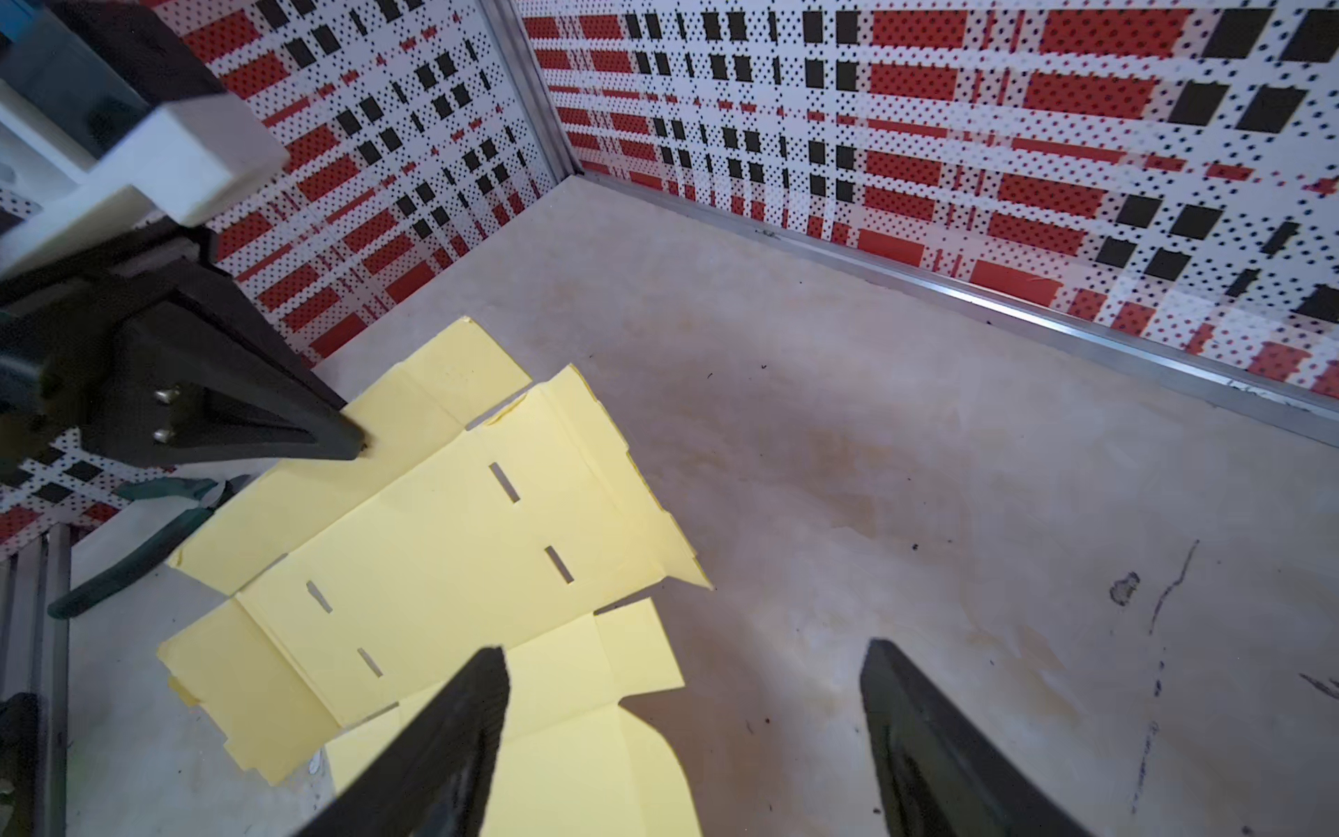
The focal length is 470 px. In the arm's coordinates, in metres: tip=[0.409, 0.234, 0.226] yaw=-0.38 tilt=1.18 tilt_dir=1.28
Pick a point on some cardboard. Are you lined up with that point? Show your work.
Cardboard: pixel (420, 553)
Spot straight below the gripper: (757, 774)
Error right in the image: about -0.150 m
Error up in the image: about 0.079 m
Image right, in the arm's axes = (cos(yaw), sin(yaw)) = (cos(-0.38), sin(-0.38)) = (0.929, -0.371)
Image up, in the arm's axes = (-sin(yaw), cos(yaw)) = (0.371, 0.929)
Move = error right * image right + error up * image up = -0.150 * (0.929, -0.371) + 0.079 * (0.371, 0.929) = (-0.110, 0.129) m
Goal = tip + move = (0.409, 0.234) + (-0.110, 0.129) = (0.299, 0.363) m
Distance to move = sqrt((-0.110)^2 + 0.129^2) = 0.170 m
Lined up (within 0.02 m)? 0.170 >= 0.02, so no
